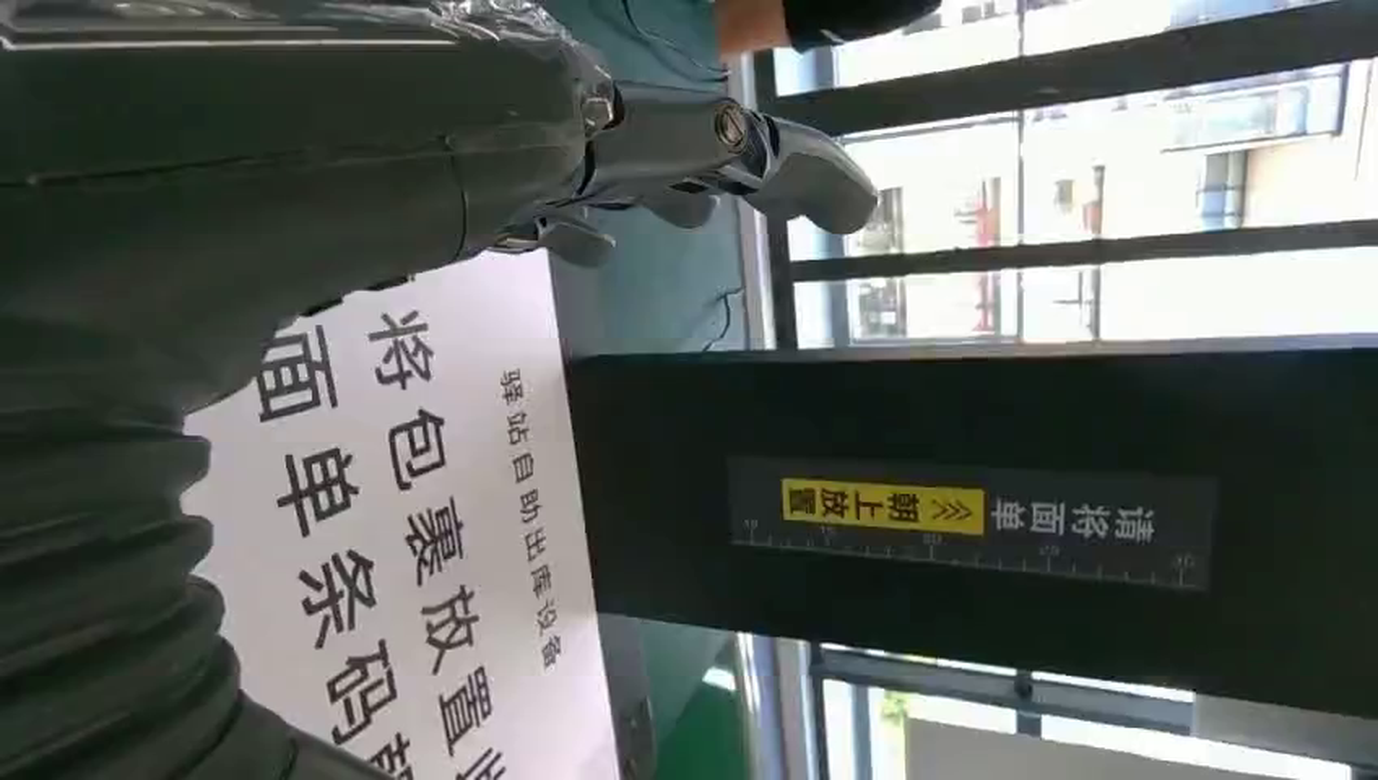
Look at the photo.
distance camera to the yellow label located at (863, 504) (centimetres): 28.1
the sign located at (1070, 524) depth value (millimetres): 250
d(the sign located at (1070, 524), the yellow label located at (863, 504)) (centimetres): 7.5
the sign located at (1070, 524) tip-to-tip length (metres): 0.174
